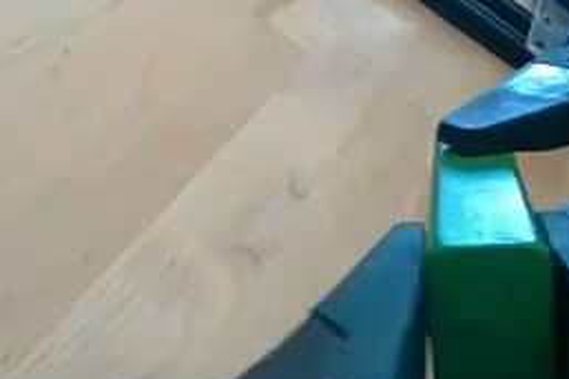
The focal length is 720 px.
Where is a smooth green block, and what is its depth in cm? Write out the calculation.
Pixel: (490, 255)
Endpoints: (426, 288), (552, 288)
Size in pixels = 552 - 426 = 126 px
Real size: about 1.5 cm
Depth = focal length * real size / size in pixels = 720 * 1.5 / 126 = 8.6 cm
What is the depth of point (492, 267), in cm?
8.6
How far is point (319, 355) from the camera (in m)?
0.067
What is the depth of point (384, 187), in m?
0.391
